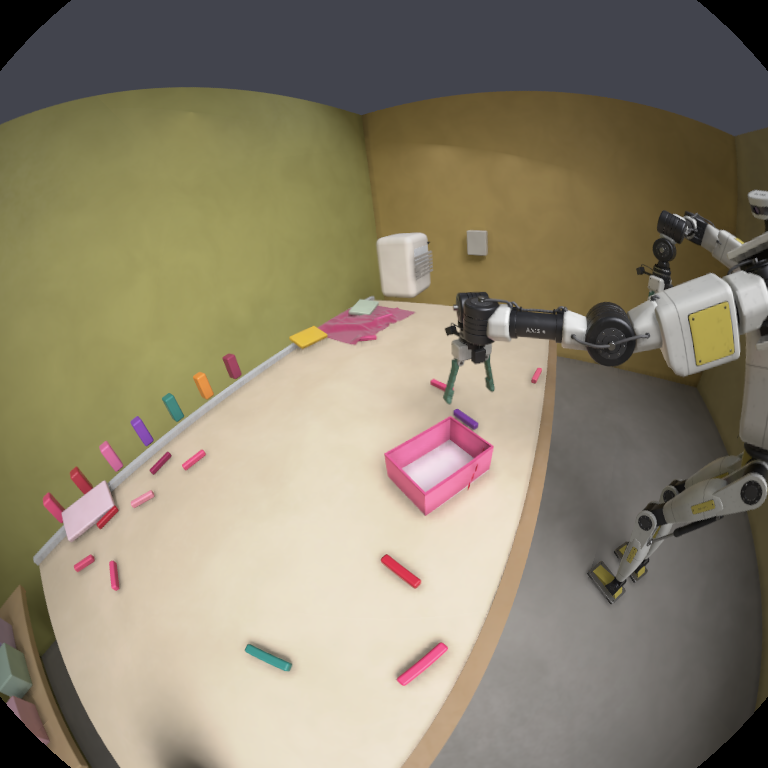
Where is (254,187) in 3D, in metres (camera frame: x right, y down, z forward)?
(-0.876, -1.330, 1.584)

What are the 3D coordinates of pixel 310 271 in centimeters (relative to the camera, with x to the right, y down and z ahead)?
(-59.9, -91.7, 226.7)

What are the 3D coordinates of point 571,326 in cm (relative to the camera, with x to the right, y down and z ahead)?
(34.9, -10.7, 47.3)

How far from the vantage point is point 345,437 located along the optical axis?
3.000ft

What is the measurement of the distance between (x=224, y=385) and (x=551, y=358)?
1.899 meters

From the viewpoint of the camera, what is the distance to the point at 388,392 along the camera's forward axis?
1.095 m

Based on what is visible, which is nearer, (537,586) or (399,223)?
(537,586)

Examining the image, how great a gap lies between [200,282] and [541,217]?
2667 millimetres

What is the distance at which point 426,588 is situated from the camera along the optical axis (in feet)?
1.634

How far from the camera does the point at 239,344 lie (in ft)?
6.025

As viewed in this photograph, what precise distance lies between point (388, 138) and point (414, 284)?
70.51 inches

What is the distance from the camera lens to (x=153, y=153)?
36.18 inches

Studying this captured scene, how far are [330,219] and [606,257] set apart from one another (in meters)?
2.453

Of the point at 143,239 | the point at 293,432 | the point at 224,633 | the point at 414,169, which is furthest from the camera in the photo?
the point at 414,169

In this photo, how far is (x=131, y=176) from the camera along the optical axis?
0.876 m

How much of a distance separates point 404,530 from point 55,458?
1721 mm

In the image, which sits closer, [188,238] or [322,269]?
[188,238]

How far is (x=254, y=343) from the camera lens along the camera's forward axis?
1948 millimetres

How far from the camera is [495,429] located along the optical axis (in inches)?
33.97

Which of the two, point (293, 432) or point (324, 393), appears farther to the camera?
point (324, 393)

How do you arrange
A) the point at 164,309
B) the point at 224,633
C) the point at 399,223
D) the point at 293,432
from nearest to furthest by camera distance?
1. the point at 224,633
2. the point at 293,432
3. the point at 164,309
4. the point at 399,223

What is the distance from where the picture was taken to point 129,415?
121.7cm

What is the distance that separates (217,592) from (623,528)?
181.8 centimetres
